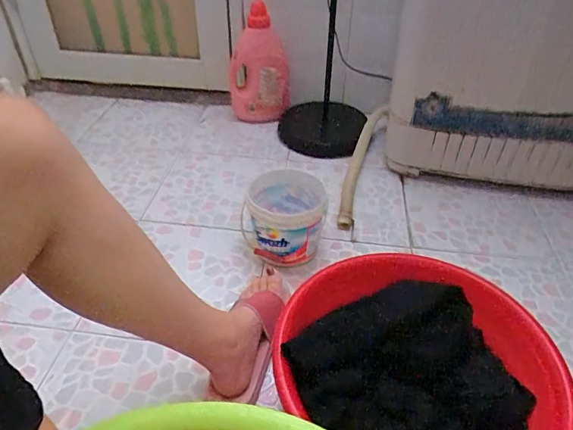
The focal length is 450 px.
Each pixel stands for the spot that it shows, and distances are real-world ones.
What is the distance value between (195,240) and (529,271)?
0.64 meters

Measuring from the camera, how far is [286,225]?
80.6 centimetres

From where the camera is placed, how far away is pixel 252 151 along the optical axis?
1130mm

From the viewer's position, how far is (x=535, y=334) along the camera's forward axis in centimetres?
60.0

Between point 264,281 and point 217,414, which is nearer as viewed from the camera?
point 217,414

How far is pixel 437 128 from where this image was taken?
0.94 metres

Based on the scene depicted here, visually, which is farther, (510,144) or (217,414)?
(510,144)

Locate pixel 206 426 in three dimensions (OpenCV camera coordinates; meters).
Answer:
(-0.080, 0.213, 0.449)

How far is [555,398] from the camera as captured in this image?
0.55 metres

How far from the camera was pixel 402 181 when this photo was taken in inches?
40.45

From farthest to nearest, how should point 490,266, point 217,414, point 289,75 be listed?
point 289,75 > point 490,266 > point 217,414

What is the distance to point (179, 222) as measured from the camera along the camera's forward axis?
3.117 feet

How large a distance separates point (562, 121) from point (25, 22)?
52.00 inches

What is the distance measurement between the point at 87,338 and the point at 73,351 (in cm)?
2.9

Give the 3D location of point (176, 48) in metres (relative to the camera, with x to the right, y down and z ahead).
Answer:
(-0.306, -0.462, 1.241)

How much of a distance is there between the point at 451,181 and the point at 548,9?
1.492ft

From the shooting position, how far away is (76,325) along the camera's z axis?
2.484 feet

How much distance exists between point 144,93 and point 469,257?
0.97 meters

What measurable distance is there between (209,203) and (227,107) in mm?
380

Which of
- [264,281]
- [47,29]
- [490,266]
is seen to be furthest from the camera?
[47,29]

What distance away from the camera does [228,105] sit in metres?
1.27

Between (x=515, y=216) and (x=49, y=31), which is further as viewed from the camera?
(x=49, y=31)

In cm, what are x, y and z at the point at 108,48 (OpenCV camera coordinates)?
(-49.4, -46.0, 123.8)
